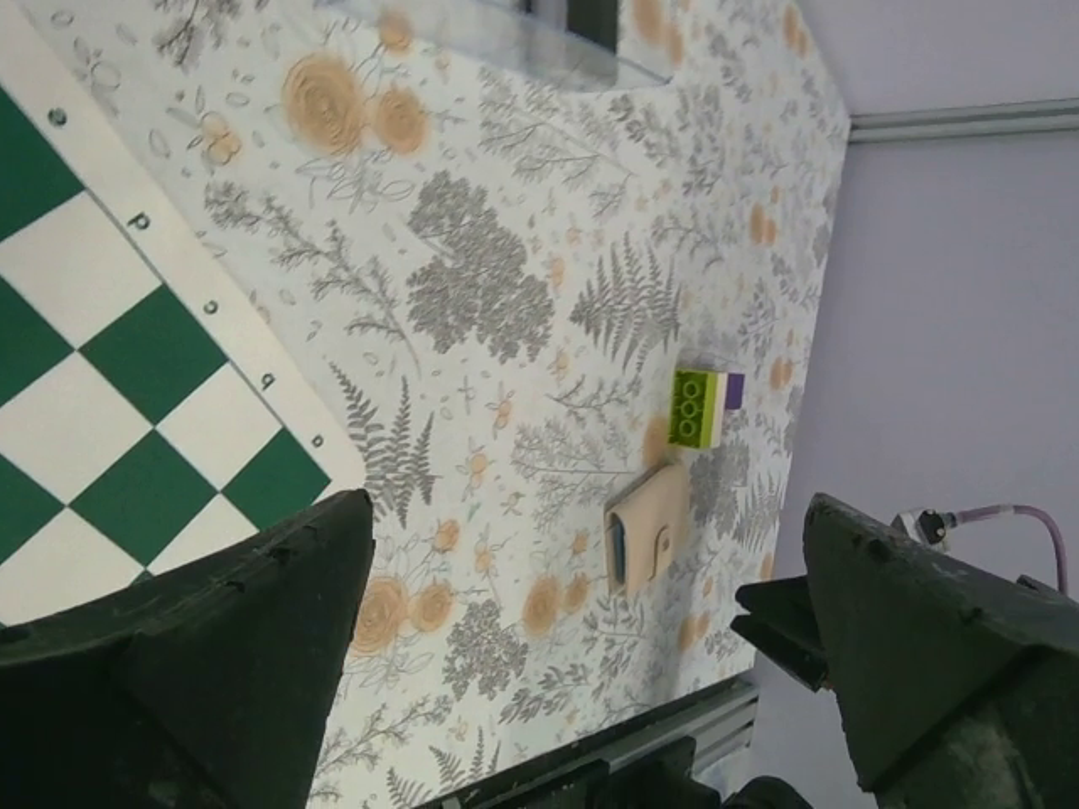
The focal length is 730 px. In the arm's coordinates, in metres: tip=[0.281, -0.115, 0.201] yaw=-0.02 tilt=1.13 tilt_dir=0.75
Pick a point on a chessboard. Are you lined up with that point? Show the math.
Chessboard: pixel (93, 450)
Spot straight below the gripper: (128, 407)
Gap right in the image ≈ -0.013 m
Gap up in the image ≈ -0.013 m
Image right, in the arm's axes = (cos(yaw), sin(yaw)) = (cos(-0.02), sin(-0.02)) = (1.000, -0.020)
Image up, in the arm's axes = (-sin(yaw), cos(yaw)) = (0.020, 1.000)
Move = gap right × image right + gap up × image up = -0.013 × (1.000, -0.020) + (-0.013) × (0.020, 1.000) = (-0.013, -0.013) m
Goal = tip + move = (0.281, -0.115) + (-0.013, -0.013) = (0.268, -0.128) m
Length of the move = √((-0.013)² + (-0.013)²) = 0.018 m
Lined up (within 0.02 m)? 0.018 < 0.02, so yes
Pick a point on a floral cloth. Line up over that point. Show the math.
Floral cloth: pixel (499, 240)
Spot straight below the gripper: (128, 407)
Gap right in the image ≈ 0.201 m
Gap up in the image ≈ 0.063 m
Image right, in the arm's axes = (cos(yaw), sin(yaw)) = (cos(-0.02), sin(-0.02)) = (1.000, -0.020)
Image up, in the arm's axes = (-sin(yaw), cos(yaw)) = (0.020, 1.000)
Move = gap right × image right + gap up × image up = 0.201 × (1.000, -0.020) + 0.063 × (0.020, 1.000) = (0.202, 0.059) m
Goal = tip + move = (0.281, -0.115) + (0.202, 0.059) = (0.483, -0.056) m
Length of the move = √(0.202² + 0.059²) = 0.210 m
Lined up before moving (within 0.02 m)? 0.210 ≥ 0.02, so no
